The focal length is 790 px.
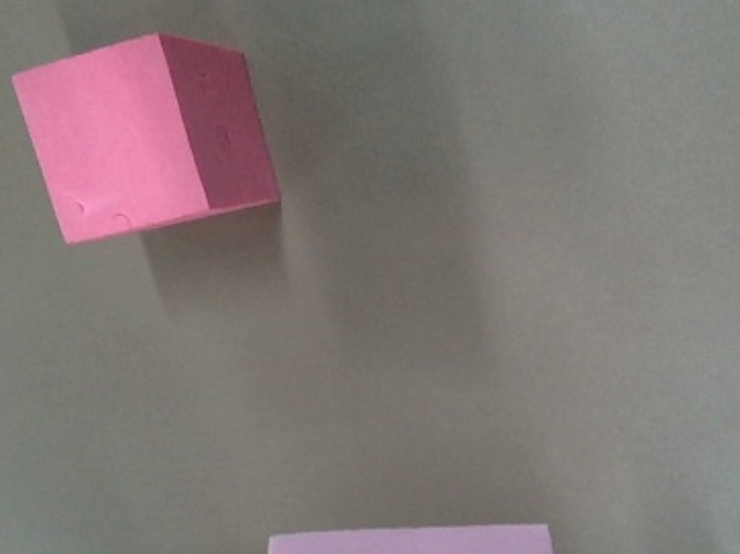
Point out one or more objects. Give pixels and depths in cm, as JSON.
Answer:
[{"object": "hot-pink block", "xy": [143, 137], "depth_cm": 28.3}]

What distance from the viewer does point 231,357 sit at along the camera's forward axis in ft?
1.158

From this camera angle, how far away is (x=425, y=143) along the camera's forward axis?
0.314 meters

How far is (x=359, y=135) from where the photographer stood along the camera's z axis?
0.322 metres

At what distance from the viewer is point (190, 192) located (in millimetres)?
281

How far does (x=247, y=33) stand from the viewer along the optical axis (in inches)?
13.01

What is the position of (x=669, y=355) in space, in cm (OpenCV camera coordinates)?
(11.6, 3.0, 29.5)

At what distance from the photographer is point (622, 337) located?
0.300 m

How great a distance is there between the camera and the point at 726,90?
27.8 centimetres

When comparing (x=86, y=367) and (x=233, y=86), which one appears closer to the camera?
(x=233, y=86)

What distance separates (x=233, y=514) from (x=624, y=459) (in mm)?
180

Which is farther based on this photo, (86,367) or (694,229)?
(86,367)

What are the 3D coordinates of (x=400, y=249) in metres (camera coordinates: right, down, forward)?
(0.013, -0.010, 0.323)

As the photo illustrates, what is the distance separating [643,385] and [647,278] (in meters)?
0.043

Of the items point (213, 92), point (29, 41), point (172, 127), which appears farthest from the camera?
point (29, 41)

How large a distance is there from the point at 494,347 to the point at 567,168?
0.076 metres

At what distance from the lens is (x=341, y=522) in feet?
1.143

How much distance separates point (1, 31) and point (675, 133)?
0.280 metres
